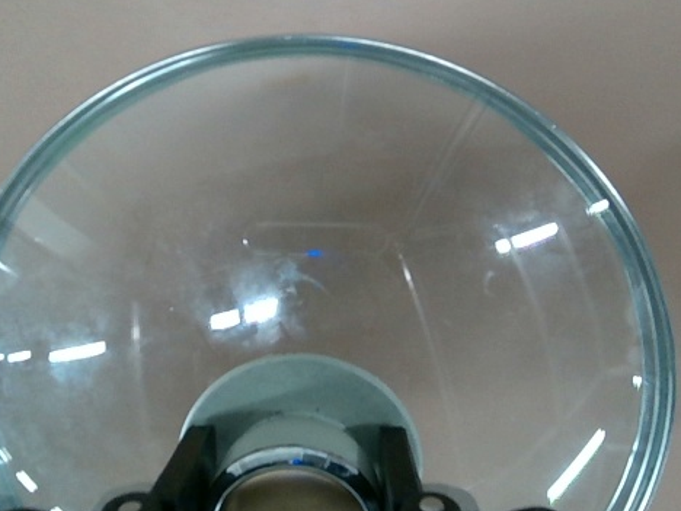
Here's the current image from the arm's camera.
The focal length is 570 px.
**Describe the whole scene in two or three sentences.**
A large, round, see-through glass lid fills most of the view, with bright light reflections scattered across it. At the bottom, black gripper parts sit on either side of its knob, which has a shiny ring and a pale round base. Behind the glass is a plain brownish surface.

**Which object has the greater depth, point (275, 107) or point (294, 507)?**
point (275, 107)

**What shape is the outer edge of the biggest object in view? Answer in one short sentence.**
Its outer edge is round.

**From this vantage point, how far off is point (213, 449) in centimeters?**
15.5

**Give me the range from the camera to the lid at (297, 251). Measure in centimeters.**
28.2

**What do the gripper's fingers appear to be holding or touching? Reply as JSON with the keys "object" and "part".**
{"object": "clear glass lid", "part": "knob"}

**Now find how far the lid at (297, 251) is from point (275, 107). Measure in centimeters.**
8.9

